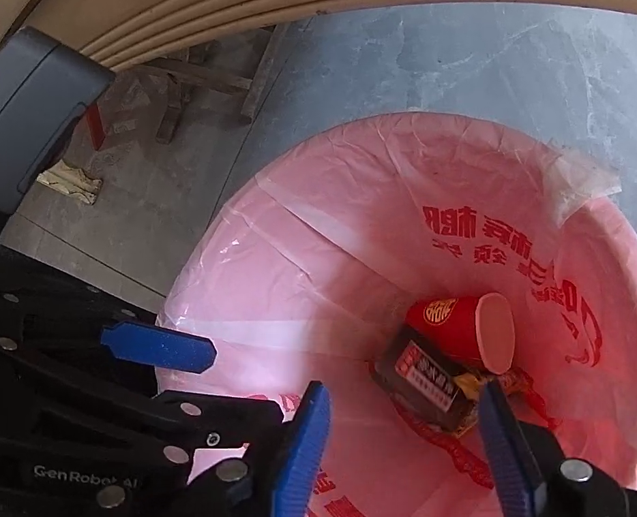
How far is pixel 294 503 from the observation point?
83mm

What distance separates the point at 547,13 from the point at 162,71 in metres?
0.66

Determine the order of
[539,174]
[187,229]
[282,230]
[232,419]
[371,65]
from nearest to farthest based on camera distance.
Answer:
[232,419] → [539,174] → [282,230] → [371,65] → [187,229]

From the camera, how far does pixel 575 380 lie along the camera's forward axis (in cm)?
22.0

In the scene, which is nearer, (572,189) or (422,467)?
(572,189)

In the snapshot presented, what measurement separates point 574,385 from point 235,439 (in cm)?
21.6

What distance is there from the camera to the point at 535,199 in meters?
0.17

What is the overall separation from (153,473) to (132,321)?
0.321 feet

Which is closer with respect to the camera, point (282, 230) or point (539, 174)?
point (539, 174)

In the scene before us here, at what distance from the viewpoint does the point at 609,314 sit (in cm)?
15.2

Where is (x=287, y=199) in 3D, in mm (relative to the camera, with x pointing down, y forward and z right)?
(-33, 238, -18)

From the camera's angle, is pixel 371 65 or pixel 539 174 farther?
pixel 371 65

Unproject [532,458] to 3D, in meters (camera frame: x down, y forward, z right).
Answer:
(0.044, 0.075, 0.045)

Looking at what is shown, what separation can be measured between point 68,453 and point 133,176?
0.87 meters

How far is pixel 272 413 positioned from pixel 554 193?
13.8 centimetres

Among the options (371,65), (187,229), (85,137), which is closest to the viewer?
(371,65)

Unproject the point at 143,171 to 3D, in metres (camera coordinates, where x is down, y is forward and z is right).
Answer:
(-0.183, 0.820, -0.374)

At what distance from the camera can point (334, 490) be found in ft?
0.86

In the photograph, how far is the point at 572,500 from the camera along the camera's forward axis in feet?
0.20

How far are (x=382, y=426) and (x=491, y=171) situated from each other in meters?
0.25

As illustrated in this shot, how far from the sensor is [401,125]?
0.627 ft

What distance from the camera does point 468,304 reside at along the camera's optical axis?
31.7cm

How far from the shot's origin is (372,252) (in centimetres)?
30.1
